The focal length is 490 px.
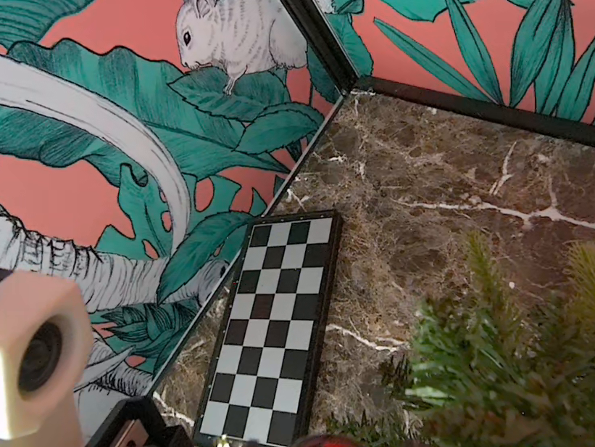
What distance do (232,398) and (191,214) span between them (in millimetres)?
251

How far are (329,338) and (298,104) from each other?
36.1cm

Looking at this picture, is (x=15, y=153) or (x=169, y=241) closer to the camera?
(x=15, y=153)

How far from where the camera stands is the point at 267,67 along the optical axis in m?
0.714

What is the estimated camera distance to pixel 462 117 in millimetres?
619

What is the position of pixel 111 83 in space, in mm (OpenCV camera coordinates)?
(-217, -154, 575)

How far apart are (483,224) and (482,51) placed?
191 mm

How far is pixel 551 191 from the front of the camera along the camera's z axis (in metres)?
0.514

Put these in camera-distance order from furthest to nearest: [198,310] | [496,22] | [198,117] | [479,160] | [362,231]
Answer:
[198,310] → [198,117] → [362,231] → [479,160] → [496,22]

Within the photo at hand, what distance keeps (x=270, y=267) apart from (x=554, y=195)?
0.353 metres

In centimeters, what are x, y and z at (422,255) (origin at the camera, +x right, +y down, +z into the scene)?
(14.7, 3.4, 56.5)

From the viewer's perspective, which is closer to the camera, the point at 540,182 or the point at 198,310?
the point at 540,182

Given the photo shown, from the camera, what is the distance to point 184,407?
25.88 inches

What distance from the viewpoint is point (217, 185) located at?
726mm

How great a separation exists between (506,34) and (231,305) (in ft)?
1.487

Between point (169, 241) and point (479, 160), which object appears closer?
point (479, 160)

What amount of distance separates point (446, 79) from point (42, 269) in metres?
0.556

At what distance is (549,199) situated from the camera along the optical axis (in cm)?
51.2

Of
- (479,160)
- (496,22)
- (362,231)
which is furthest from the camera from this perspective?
(362,231)

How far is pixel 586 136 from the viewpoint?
528 millimetres

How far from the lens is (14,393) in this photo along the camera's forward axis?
12.9 centimetres

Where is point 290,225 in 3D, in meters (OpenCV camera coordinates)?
(-0.007, 0.001, 0.674)

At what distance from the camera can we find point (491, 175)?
1.845 ft
